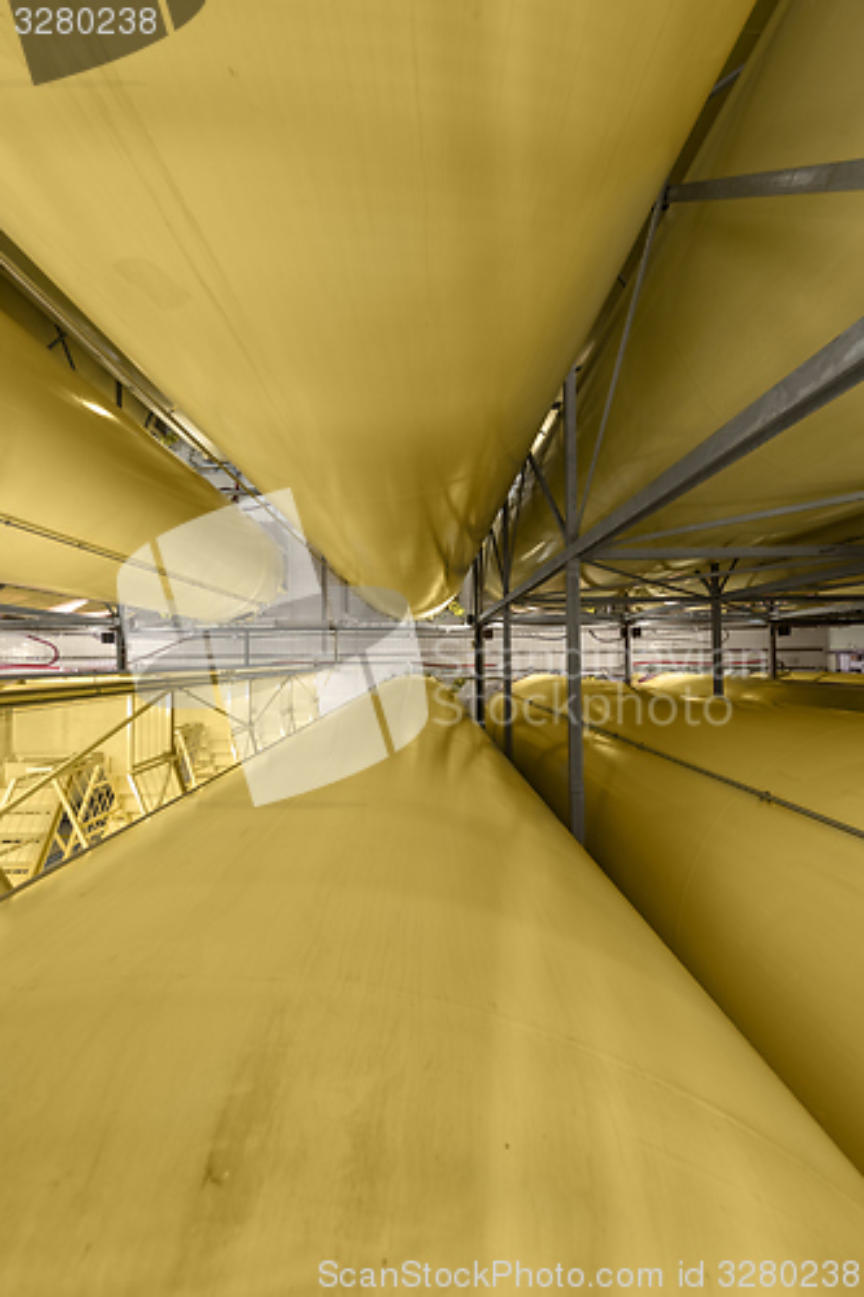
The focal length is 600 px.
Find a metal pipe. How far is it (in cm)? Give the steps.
Location: (574, 605)
Edges: (574, 367), (579, 839)
Size in pixels = √((579 - 574)² + (839 - 367)²) = 472 px
Actual size ≈ 250.0 cm
Distance from the camera = focal length × actual size / size in pixels = 600 × 250.0 / 472 = 317.8 cm
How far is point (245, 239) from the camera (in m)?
1.25
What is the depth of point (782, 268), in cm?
182.7
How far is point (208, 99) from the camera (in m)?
1.05
